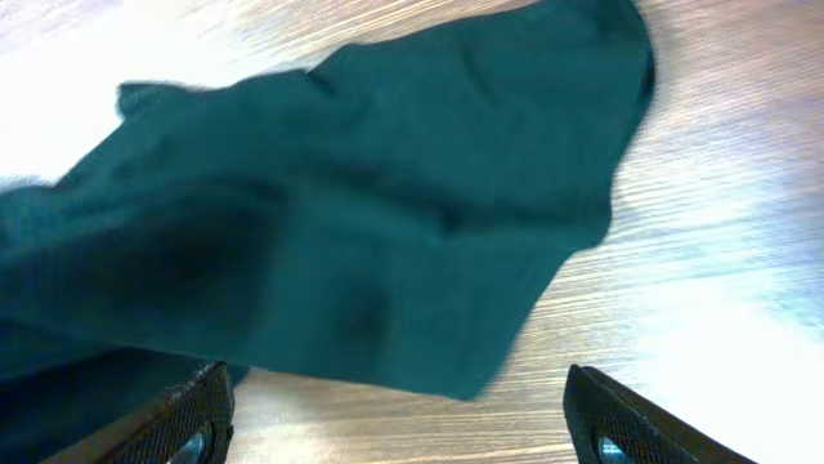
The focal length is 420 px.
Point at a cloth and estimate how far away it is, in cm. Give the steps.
Pixel: (318, 223)
Opposite edges: (301, 71), (344, 379)
Apparent size = √((344 - 301)² + (379 - 71)²) = 311 px
True size ≈ 20.6 cm
Distance = focal length · true size / apparent size = 420 · 20.6 / 311 = 27.8 cm
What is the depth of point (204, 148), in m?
0.28
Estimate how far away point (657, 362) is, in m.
0.24
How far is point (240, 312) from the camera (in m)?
0.28
